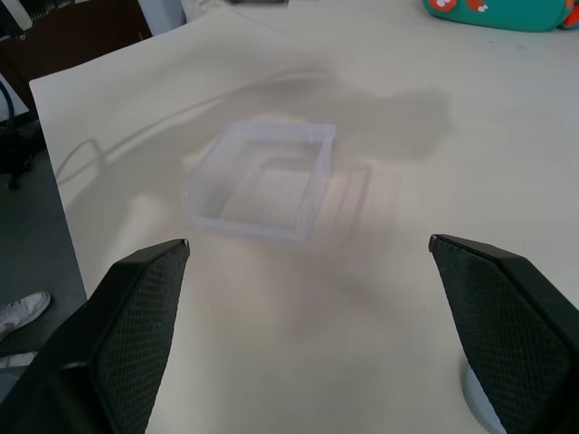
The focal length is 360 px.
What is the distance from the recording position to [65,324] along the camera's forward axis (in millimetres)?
61

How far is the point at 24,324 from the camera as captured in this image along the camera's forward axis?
1.170 m

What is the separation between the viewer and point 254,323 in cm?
22.8

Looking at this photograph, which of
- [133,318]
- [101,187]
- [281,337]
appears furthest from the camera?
[101,187]

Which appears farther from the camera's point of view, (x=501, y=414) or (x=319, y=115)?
(x=319, y=115)

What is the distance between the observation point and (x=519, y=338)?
66mm

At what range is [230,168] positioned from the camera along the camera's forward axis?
1.129 feet

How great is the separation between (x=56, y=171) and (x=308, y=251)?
0.316 meters

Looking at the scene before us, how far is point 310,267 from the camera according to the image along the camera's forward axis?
255 millimetres

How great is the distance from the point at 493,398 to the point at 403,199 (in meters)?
0.229

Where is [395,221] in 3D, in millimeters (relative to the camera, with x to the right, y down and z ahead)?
(85, 3, 274)

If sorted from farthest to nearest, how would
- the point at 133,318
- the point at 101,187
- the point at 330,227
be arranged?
the point at 101,187, the point at 330,227, the point at 133,318

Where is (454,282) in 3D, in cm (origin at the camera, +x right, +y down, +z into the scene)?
(4.3, 1.6, 9.1)

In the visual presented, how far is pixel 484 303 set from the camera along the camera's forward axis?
77 millimetres

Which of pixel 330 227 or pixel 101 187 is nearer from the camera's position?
pixel 330 227

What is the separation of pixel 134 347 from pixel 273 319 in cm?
16.8

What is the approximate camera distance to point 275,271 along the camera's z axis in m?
0.255

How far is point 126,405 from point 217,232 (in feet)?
0.755

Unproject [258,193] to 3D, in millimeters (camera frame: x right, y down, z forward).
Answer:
(-23, -22, 316)

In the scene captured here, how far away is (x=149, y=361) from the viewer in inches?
2.87

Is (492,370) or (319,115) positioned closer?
(492,370)

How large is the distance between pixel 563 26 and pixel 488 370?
555 millimetres

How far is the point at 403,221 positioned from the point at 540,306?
0.216m
